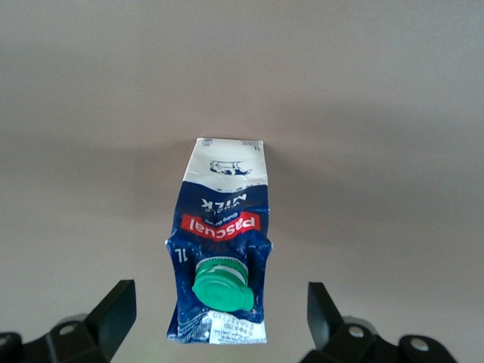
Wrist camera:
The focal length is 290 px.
How wide is the milk from the gripper's point of view (inches)? Roughly is fine.
Answer:
2 in
What's the depth to the milk (inches)? Roughly is fine.
Answer:
7 in
